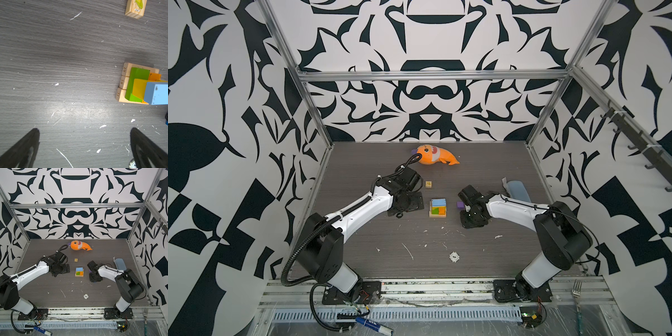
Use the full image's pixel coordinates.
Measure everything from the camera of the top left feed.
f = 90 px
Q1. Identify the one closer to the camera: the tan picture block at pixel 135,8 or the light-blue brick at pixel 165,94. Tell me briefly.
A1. The light-blue brick sits closer.

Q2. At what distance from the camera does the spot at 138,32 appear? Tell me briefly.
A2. Depth: 18.5 centimetres.

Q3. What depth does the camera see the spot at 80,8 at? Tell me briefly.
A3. That's 15.6 centimetres.

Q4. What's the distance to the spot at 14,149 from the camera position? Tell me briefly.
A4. 7.1 centimetres or so.

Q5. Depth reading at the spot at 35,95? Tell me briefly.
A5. It's about 17.2 centimetres away.

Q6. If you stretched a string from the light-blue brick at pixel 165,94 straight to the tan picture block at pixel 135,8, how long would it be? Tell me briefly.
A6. I get 14.3 centimetres.

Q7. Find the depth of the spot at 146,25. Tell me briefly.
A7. Around 18.6 centimetres.

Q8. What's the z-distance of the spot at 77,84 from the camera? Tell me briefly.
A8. 18.3 centimetres from the camera.

